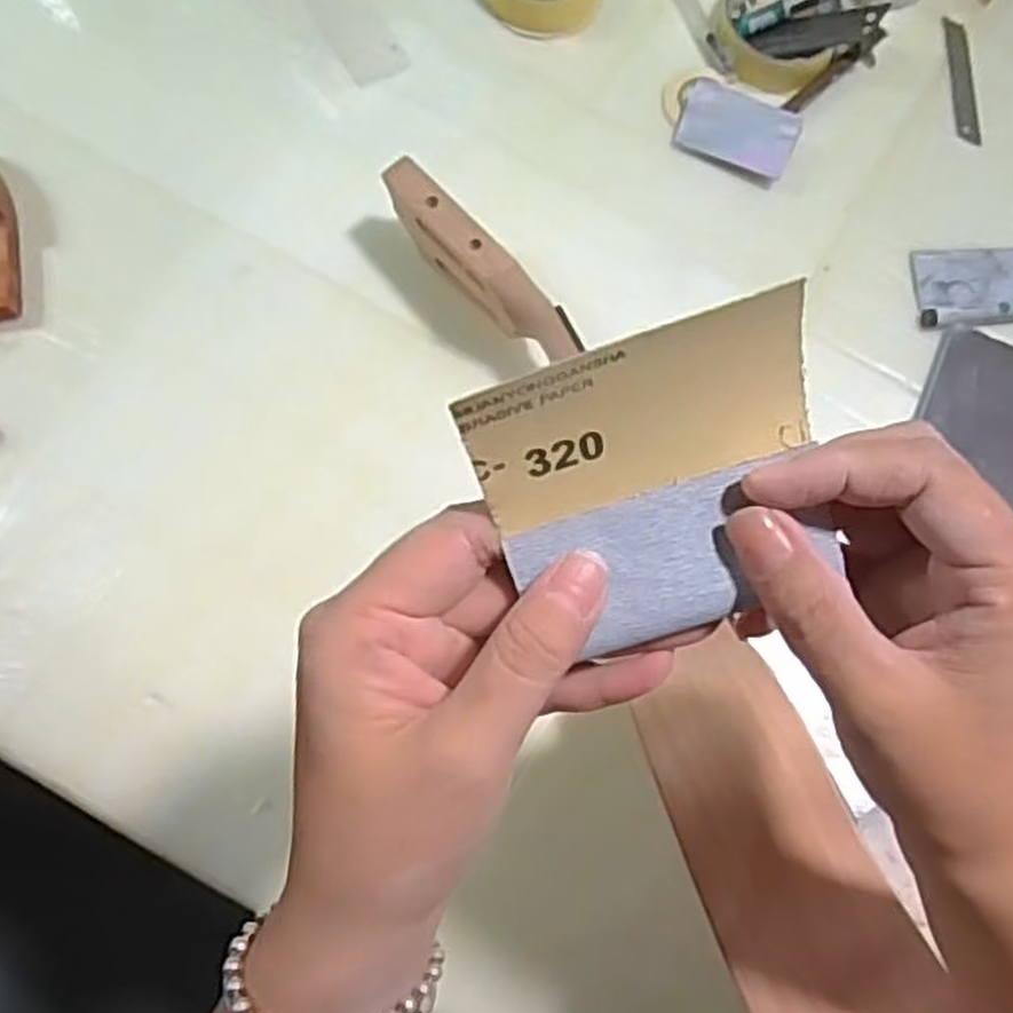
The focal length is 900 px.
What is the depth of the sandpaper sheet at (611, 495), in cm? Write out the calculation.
Opposite edges: (451, 417), (803, 298)
True span ≈ 8.7 cm
Apparent span = √((803 - 451)² + (417 - 298)²) = 372 px
Depth = focal length · true span / apparent span = 900 · 8.7 / 372 = 21.0 cm
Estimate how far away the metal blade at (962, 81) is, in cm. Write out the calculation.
Opposite edges: (951, 18), (970, 146)
True span ≈ 8.7 cm
Apparent span = √((970 - 951)² + (146 - 18)²) = 129 px
Depth = focal length · true span / apparent span = 900 · 8.7 / 129 = 60.7 cm
